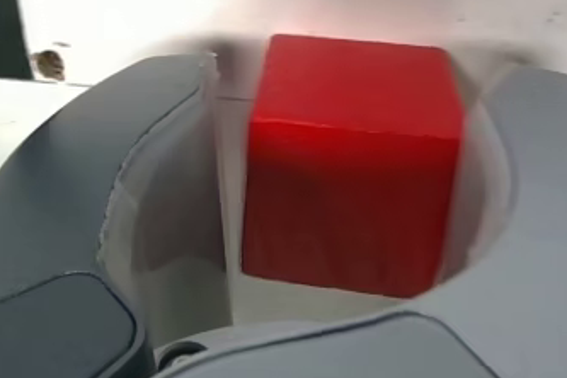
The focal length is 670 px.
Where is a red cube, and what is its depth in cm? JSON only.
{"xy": [355, 138], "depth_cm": 11.8}
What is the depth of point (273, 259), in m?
0.135
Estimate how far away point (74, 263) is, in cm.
8.0
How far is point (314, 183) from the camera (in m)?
0.124
